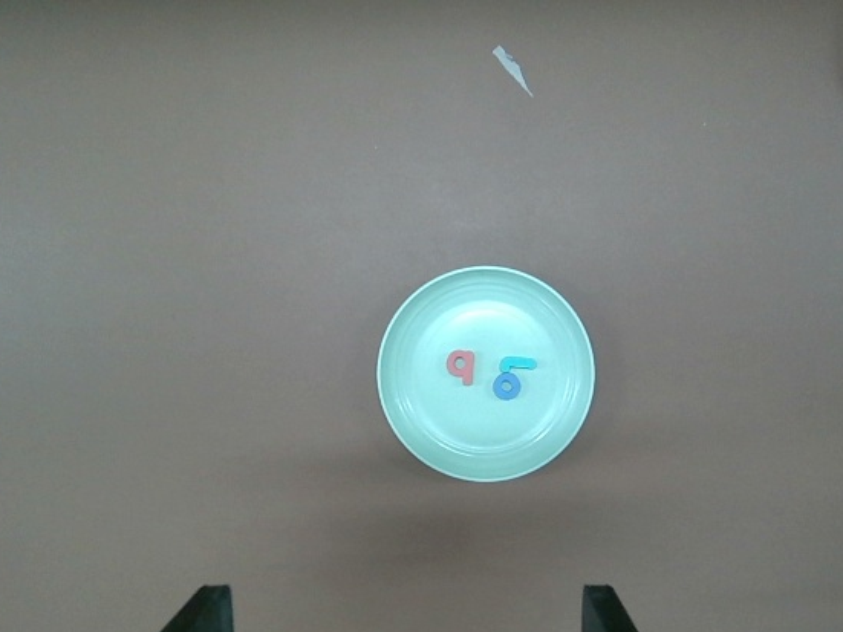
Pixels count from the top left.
<question>Would the green plate at (484, 360) make it through a 10 cm-wide passage?</question>
<answer>no</answer>
